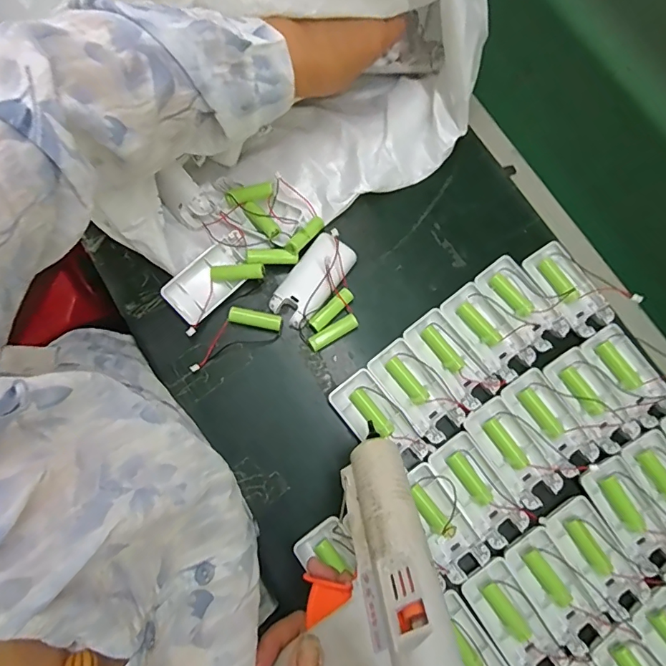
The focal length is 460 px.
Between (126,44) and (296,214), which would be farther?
(296,214)

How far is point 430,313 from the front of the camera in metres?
0.439

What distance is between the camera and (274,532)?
39.6 centimetres

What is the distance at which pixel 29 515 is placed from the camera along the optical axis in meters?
0.208

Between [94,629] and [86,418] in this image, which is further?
[86,418]

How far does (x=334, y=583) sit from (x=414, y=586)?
71 millimetres

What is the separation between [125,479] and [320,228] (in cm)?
29.4

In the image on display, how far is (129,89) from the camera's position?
0.293 m

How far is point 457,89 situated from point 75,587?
1.542 feet

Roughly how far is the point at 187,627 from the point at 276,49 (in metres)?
0.413

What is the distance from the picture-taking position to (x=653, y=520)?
397mm

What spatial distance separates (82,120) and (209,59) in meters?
0.104

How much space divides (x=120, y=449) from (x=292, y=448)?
0.594 ft

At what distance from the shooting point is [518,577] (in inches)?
15.09

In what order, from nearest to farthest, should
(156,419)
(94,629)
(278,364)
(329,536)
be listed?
(94,629) → (156,419) → (329,536) → (278,364)

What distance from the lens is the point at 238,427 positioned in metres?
0.424

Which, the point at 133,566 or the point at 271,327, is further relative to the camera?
the point at 271,327

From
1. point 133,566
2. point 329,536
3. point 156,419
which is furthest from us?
point 329,536

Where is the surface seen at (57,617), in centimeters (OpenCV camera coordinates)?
(-11.5, 11.9, 19.3)

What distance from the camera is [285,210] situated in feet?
1.525

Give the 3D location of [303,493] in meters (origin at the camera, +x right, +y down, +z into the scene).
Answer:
(-0.026, 0.142, 0.409)

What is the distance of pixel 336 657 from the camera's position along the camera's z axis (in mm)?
288

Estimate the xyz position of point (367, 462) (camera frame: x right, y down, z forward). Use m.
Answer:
(0.026, 0.099, 0.350)
